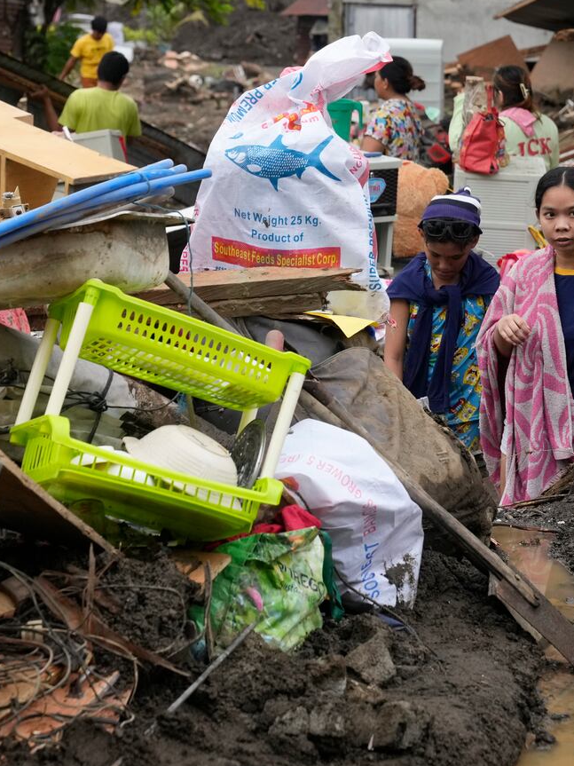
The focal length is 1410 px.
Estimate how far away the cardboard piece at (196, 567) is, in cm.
403.5
